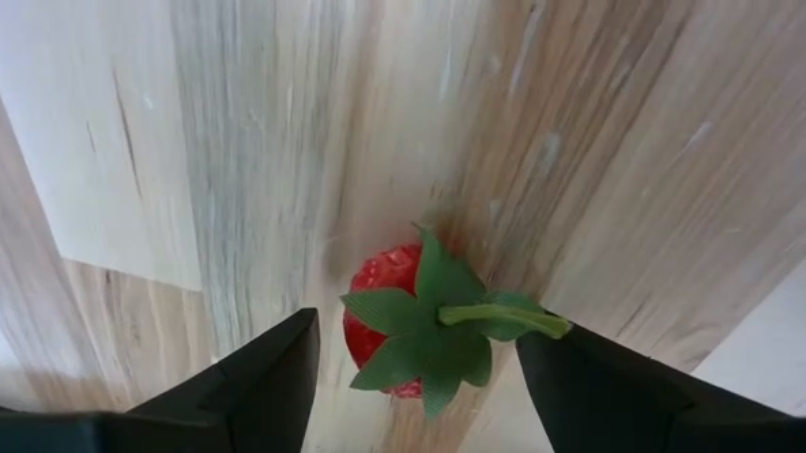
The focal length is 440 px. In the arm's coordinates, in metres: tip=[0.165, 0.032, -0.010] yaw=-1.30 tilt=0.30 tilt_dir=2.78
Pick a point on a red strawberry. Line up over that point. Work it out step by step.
Red strawberry: pixel (385, 320)
Where the gripper would land: (415, 326)
Offset right in the image ~ -0.004 m
Offset up in the image ~ 0.020 m
Image right, in the arm's axes = (cos(yaw), sin(yaw)) = (cos(-1.30), sin(-1.30)) = (0.267, -0.964)
Image up, in the arm's axes = (-sin(yaw), cos(yaw)) = (0.964, 0.267)
Move = offset right * image right + offset up * image up = -0.004 * (0.267, -0.964) + 0.020 * (0.964, 0.267) = (0.018, 0.009) m
Target = tip + move = (0.165, 0.032) + (0.018, 0.009) = (0.183, 0.041) m
Distance to move = sqrt(0.018**2 + 0.009**2) = 0.02012 m
Already lined up (within 0.02 m)? 0.02012 >= 0.02, so no
